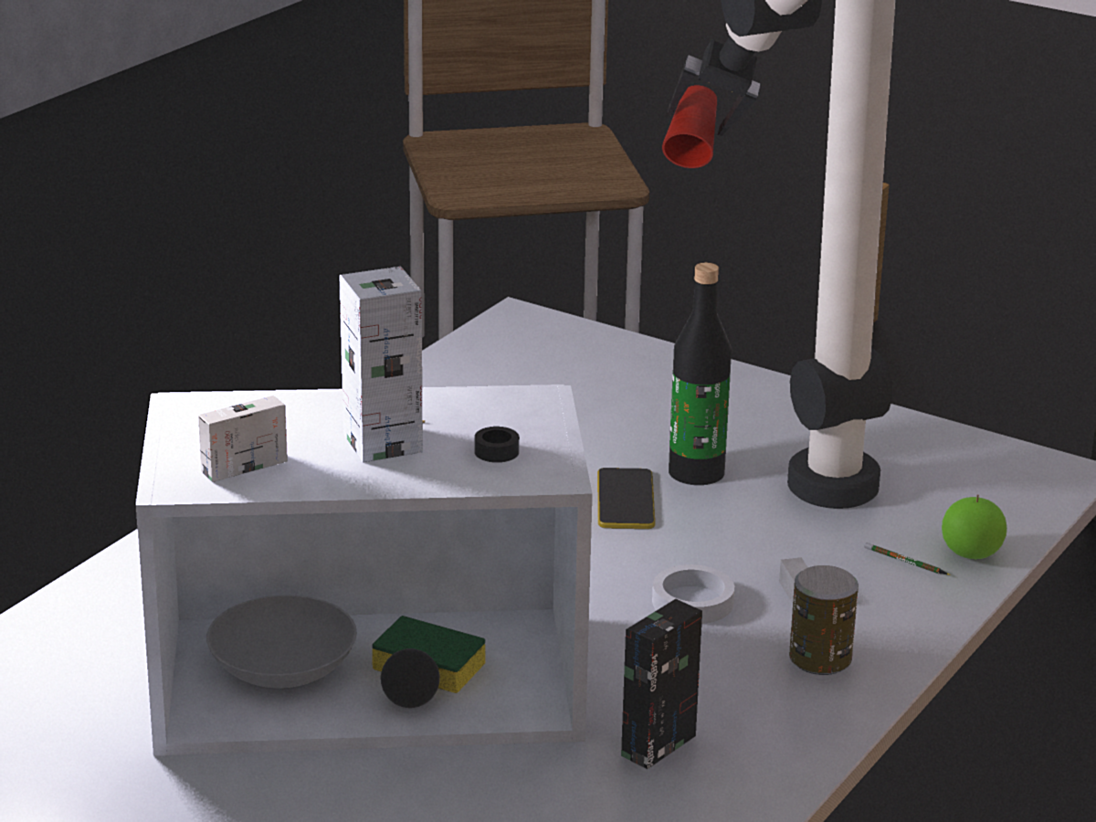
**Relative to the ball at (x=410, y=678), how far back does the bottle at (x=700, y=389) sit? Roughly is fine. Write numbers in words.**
Forty-eight centimetres.

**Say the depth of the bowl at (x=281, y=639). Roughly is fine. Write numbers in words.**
Two hundred eighty-six centimetres.

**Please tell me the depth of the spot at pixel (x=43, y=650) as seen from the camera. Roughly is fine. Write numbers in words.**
Two hundred eighty-seven centimetres.

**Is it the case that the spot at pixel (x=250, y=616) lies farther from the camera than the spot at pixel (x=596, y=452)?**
No.

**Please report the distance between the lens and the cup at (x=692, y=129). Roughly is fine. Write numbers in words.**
Three hundred thirty-eight centimetres.

